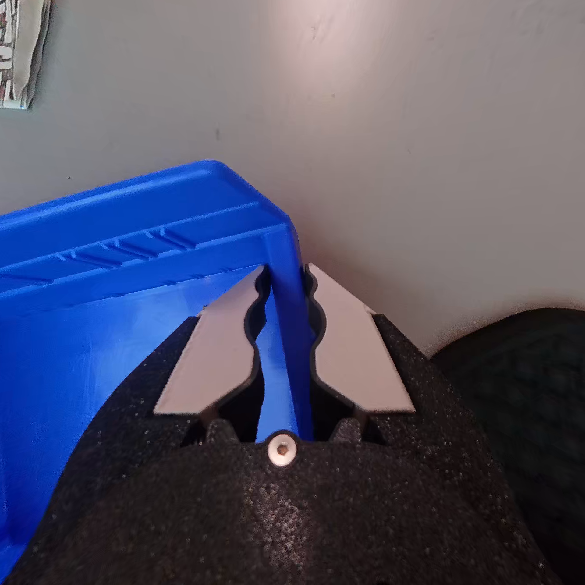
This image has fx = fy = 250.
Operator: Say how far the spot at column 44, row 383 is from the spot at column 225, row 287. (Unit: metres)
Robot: The distance is about 0.183 m.
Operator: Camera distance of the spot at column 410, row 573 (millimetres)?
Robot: Approximately 37 mm.
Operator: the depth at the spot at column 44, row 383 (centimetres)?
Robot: I'd estimate 20.8 cm.
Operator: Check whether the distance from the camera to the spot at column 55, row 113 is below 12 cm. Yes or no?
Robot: no
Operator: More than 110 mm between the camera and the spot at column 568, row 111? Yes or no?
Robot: yes
